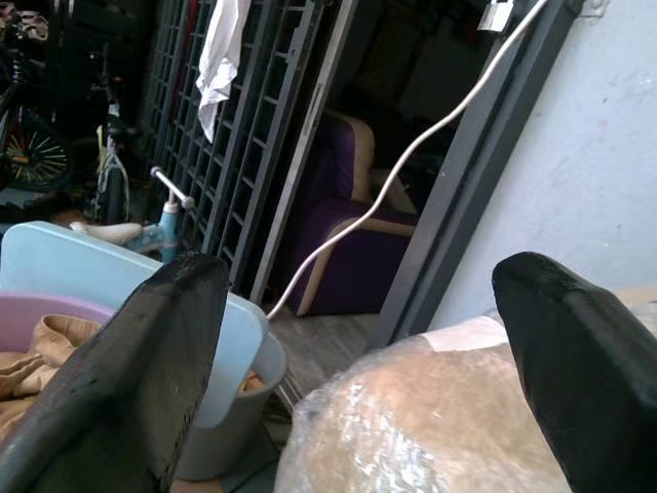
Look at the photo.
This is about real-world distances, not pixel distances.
Going straight from the spot at pixel (174, 455) to the spot at pixel (344, 29) covers 144.5 cm.
Judging by eye, the spot at pixel (174, 455) is 7.2 cm from the camera.
Between the spot at pixel (153, 311) and the spot at pixel (460, 192), the lens is nearest to the spot at pixel (153, 311).
